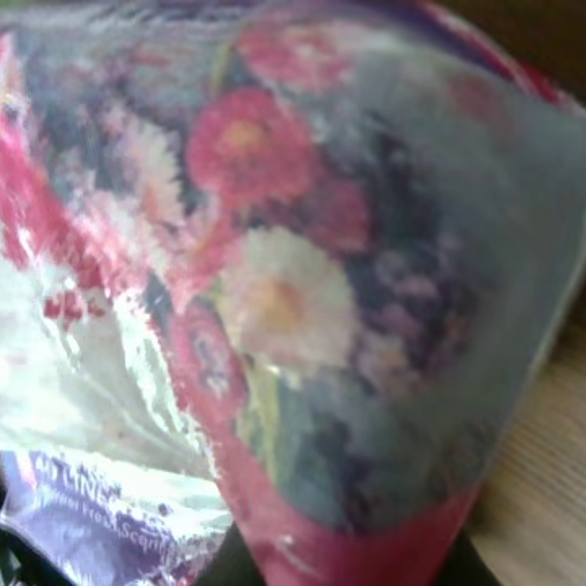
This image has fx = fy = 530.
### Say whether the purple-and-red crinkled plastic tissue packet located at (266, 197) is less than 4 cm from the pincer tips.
No

